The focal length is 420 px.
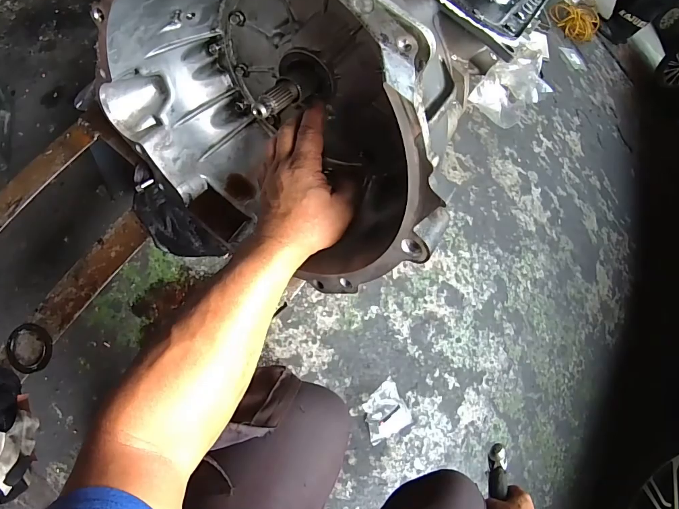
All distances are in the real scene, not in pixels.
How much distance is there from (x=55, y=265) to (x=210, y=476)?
55.4 centimetres

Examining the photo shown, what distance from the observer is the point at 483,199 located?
3.551ft

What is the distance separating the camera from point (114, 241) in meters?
0.445

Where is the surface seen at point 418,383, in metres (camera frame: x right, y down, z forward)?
(0.177, 0.267, 0.847)

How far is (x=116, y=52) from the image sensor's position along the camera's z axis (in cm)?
32.9

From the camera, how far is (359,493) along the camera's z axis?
73.9 cm

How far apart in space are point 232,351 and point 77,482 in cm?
15.7

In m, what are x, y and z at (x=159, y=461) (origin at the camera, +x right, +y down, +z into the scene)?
(-0.122, 0.145, 0.244)

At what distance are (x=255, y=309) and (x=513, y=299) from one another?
866 millimetres

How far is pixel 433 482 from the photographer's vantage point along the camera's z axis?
0.515m

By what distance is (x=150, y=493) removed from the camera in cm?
21.0

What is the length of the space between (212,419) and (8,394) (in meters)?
0.279

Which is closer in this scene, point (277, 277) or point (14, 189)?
point (277, 277)

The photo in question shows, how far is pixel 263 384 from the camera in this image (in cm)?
43.0

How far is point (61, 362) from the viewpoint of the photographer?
609 millimetres

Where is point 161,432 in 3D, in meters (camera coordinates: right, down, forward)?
(-0.124, 0.126, 0.256)

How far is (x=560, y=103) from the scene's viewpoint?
1.468m

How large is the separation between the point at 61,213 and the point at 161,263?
9.20 inches

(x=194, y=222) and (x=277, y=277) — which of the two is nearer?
(x=277, y=277)

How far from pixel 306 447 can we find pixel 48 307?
335mm
